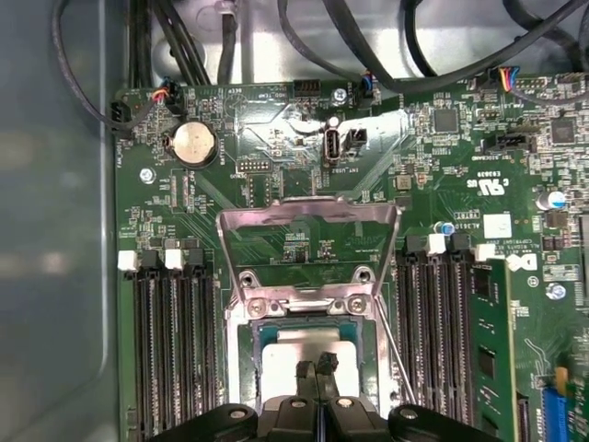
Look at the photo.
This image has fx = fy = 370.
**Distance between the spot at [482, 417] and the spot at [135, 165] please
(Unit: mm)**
201 mm

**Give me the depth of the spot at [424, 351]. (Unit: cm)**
17.2 cm

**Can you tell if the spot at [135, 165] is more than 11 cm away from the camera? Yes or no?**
Yes

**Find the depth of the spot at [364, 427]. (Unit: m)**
0.094 m

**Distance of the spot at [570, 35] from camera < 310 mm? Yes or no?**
Yes

